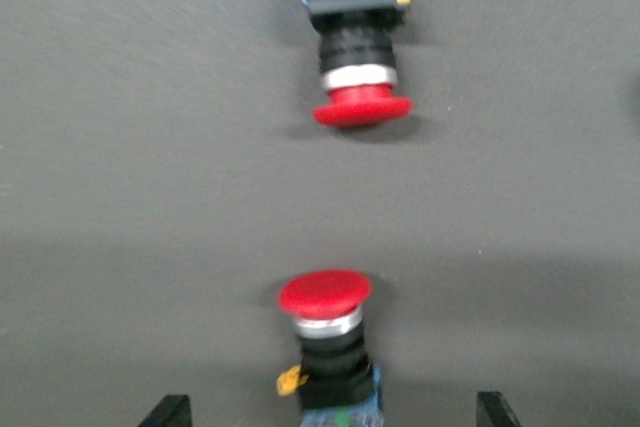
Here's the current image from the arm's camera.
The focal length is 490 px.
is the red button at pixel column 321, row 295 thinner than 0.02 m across no
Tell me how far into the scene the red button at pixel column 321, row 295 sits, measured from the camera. 8 in
